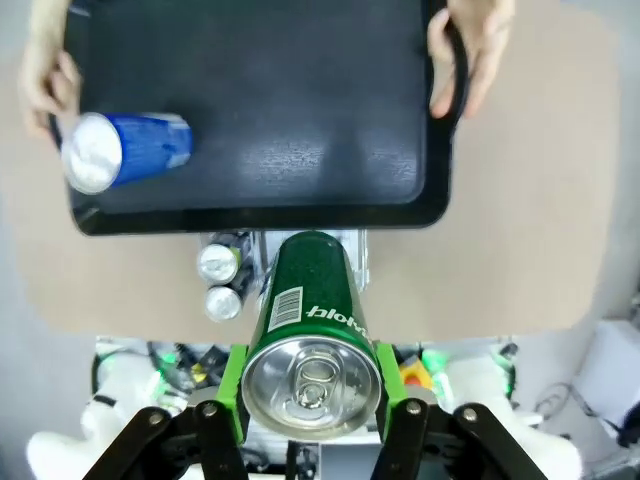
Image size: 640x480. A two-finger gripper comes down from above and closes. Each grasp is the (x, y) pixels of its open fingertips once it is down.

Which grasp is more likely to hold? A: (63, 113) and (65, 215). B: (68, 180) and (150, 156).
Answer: B

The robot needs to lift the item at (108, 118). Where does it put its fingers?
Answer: [[107, 96], [109, 206]]

